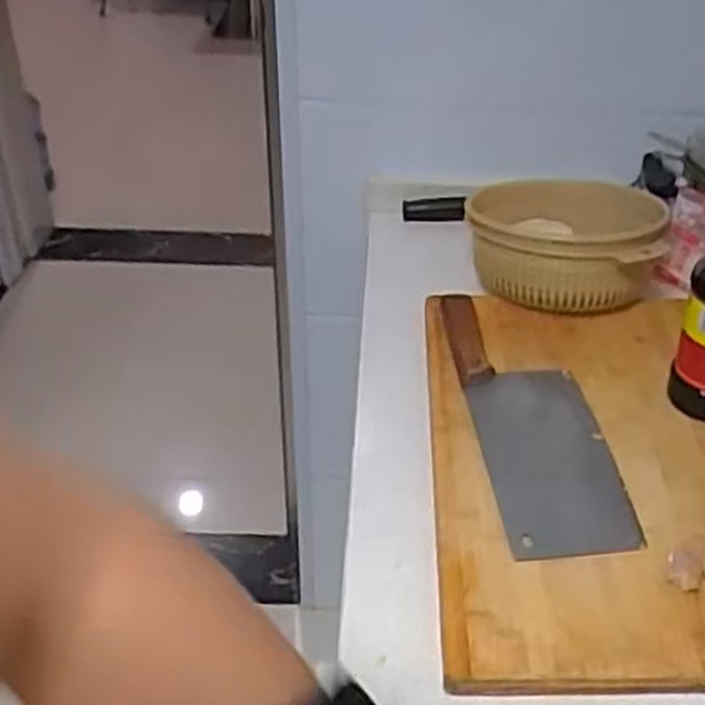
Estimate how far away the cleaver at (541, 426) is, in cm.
76.7
